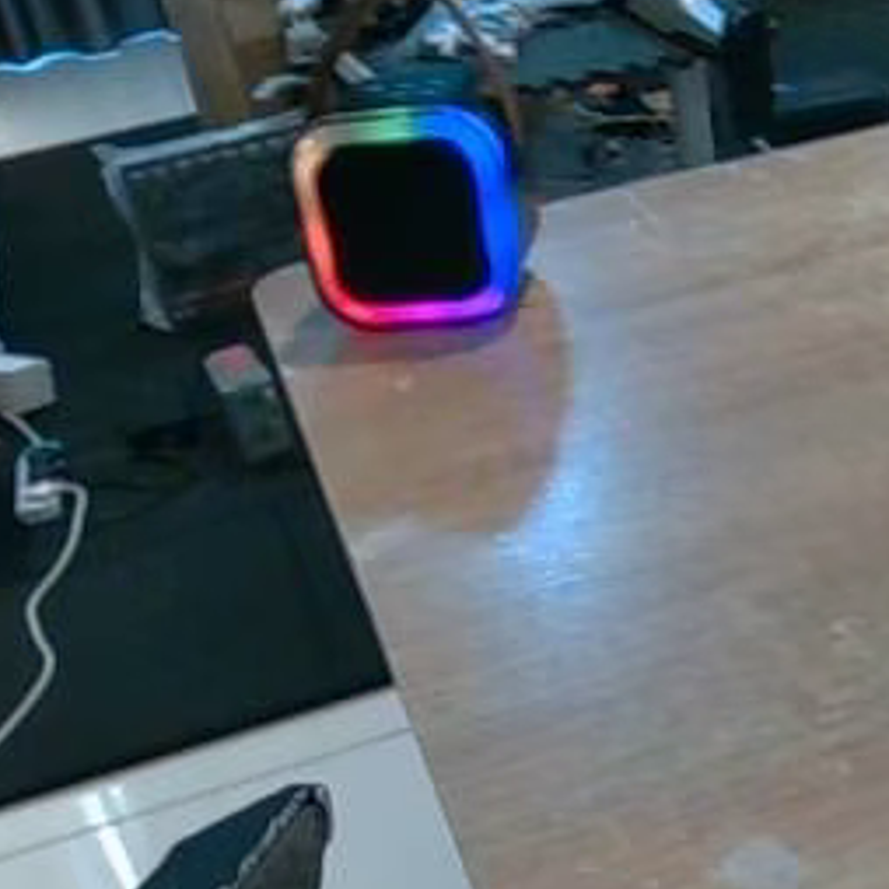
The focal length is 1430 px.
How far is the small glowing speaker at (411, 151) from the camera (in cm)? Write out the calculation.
True span ≈ 8.5 cm
Opposite edges: (291, 171), (516, 135)
Span in the image = √((516 − 291)² + (171 − 135)²) = 228 px
Distance from the camera = focal length × true span / span in the image = 1430 × 8.5 / 228 = 53.3 cm
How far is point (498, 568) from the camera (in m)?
0.41
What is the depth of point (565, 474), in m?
0.45
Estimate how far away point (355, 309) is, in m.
0.55
